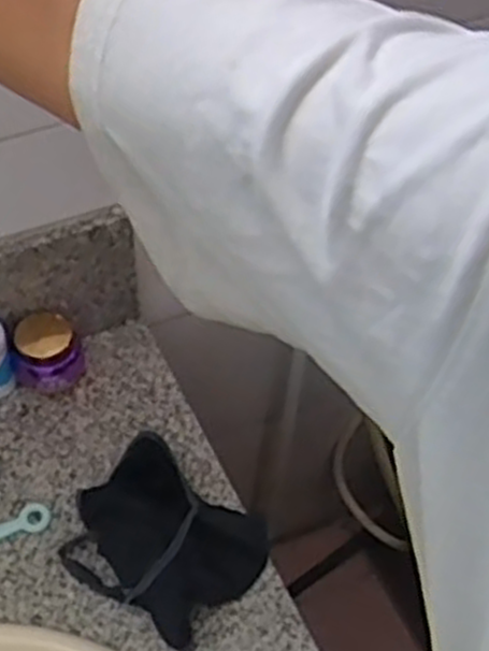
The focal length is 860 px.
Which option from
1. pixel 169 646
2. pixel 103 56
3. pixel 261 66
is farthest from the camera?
pixel 169 646

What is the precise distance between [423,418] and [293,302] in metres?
0.064

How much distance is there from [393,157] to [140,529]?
0.536 meters

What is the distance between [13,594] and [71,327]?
0.271 meters

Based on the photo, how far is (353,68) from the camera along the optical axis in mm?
272

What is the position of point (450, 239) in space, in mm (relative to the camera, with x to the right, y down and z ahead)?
(59, -24, 257)

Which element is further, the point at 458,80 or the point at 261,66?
the point at 261,66

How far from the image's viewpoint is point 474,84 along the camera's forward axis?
257mm

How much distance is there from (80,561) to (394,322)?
0.542 m

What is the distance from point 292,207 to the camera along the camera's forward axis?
0.289 m

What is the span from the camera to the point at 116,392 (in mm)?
866

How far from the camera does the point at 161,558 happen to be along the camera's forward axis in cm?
71.5

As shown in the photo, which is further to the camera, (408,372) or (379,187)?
(408,372)

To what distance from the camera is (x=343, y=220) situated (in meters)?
0.280

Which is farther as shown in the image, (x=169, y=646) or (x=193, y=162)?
(x=169, y=646)

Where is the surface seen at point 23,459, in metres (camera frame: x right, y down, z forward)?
(-0.215, 0.130, 0.812)

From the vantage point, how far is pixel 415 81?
265 mm

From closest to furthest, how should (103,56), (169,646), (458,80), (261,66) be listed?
(458,80) → (261,66) → (103,56) → (169,646)

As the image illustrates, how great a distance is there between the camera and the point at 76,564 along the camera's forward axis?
74.5 centimetres

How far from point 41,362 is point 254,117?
58.4 cm

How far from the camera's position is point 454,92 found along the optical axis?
258mm

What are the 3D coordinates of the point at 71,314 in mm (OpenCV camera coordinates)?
(-179, -12, 881)

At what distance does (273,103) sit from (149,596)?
1.699 ft
